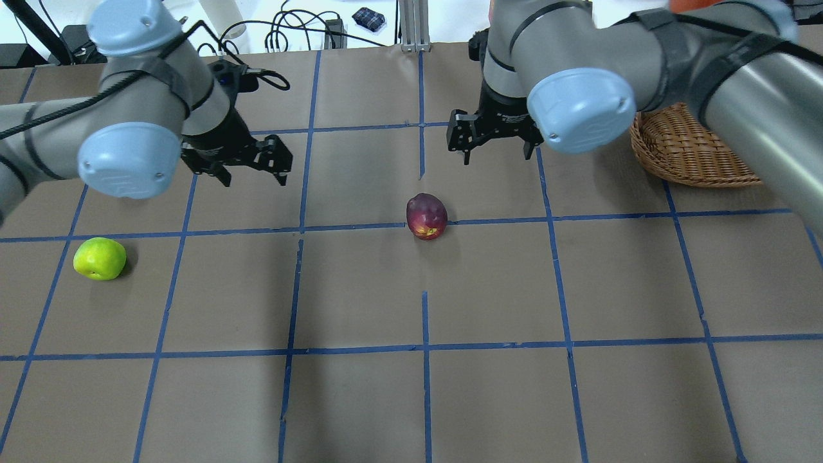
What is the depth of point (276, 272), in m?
0.864
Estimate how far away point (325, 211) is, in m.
0.907
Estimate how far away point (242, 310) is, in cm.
83.1
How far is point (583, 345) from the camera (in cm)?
77.3
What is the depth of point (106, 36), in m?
0.409
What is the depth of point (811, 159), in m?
0.290
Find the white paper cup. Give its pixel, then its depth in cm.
(223, 14), 116.8 cm
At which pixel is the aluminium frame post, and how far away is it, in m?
(415, 35), 1.026 m
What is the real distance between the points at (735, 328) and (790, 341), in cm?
8.8
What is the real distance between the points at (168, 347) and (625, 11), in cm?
133.7
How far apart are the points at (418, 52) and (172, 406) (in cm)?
88.1
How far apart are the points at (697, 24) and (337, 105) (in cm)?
77.6
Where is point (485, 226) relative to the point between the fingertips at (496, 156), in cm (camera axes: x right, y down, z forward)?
1.4, 10.4, 19.0
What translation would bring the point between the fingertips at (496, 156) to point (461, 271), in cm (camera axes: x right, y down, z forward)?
-3.5, 18.9, 15.8
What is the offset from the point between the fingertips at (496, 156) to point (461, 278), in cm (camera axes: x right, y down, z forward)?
-3.5, 20.0, 15.1
